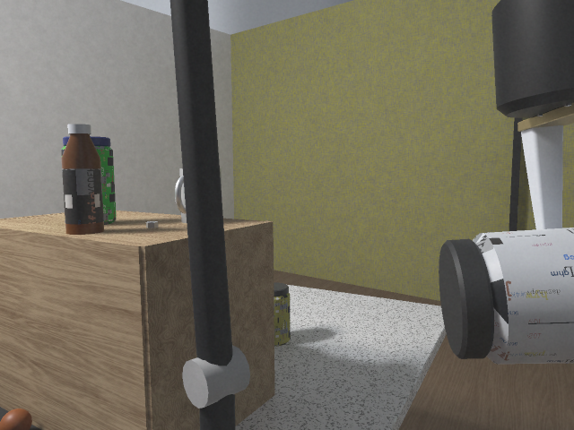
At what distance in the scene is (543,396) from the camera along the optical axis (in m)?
2.063

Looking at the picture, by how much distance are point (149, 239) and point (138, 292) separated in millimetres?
75

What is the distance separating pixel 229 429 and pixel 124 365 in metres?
0.163

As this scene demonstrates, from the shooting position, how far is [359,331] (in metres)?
1.097

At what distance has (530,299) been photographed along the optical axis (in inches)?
8.23

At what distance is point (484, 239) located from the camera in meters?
0.236

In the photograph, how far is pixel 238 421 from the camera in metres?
0.701

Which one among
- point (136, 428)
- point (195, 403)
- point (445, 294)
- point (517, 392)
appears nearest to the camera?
point (445, 294)

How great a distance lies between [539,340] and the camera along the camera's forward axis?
212 millimetres

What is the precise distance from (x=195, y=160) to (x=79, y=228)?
25.5 cm

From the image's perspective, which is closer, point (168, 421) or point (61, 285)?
point (168, 421)

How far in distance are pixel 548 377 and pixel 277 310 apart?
1.946m

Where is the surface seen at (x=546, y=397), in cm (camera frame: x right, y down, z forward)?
(121.3, 85.3, 205.5)

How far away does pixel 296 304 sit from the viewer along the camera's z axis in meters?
1.316

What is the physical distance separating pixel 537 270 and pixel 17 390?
80.0 centimetres

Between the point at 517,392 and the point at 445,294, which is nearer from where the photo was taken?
the point at 445,294

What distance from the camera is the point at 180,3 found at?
0.469 metres

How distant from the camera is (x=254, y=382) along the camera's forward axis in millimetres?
733

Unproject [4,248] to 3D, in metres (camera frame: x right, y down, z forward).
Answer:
(-0.447, 0.053, 0.697)

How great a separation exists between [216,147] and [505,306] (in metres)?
0.355

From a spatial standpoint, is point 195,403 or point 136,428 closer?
point 195,403

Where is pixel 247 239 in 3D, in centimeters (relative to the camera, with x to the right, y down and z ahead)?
(-6.2, 3.9, 69.8)

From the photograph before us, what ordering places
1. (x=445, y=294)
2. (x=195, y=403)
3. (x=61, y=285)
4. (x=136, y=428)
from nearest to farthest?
(x=445, y=294) < (x=195, y=403) < (x=136, y=428) < (x=61, y=285)
